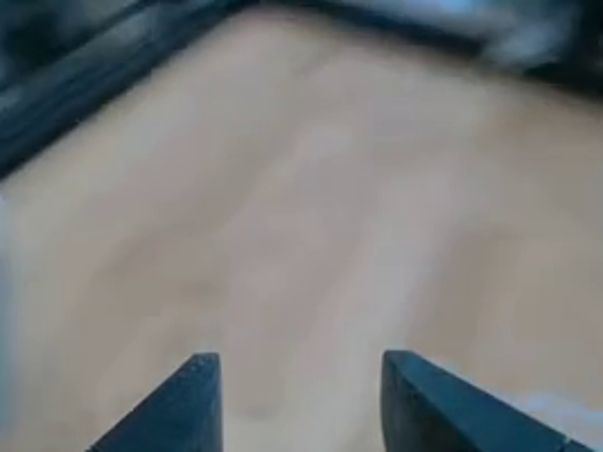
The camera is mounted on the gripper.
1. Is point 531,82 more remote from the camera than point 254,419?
Yes.
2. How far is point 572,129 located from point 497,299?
29.4 centimeters.
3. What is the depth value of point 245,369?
42.8 centimeters.
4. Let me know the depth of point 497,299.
51.7 centimeters.
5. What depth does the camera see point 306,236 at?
53.7 centimeters.
